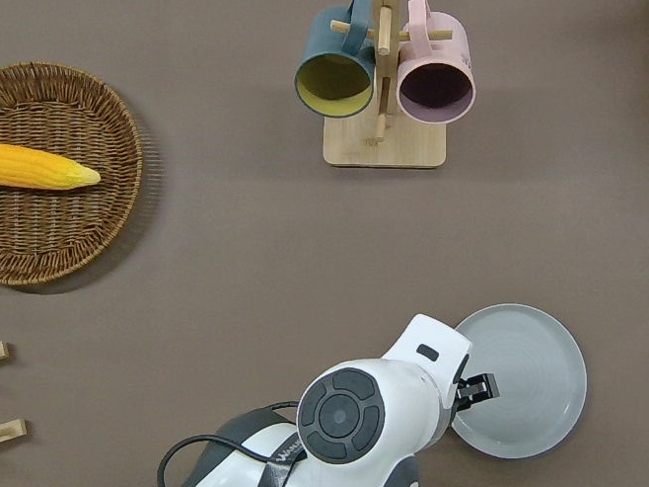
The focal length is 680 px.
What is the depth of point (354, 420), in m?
0.505
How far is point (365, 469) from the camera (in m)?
0.508
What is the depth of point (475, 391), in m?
0.731
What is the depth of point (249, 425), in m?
0.584
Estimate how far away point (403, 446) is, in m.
0.545
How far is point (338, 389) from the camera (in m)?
0.516
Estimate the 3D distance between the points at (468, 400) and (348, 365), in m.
0.277
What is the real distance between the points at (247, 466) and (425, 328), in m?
0.206
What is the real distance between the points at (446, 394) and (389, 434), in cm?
13.3
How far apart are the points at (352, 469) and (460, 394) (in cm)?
25.2
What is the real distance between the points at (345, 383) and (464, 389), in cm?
24.8
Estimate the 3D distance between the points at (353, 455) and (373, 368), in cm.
6.7
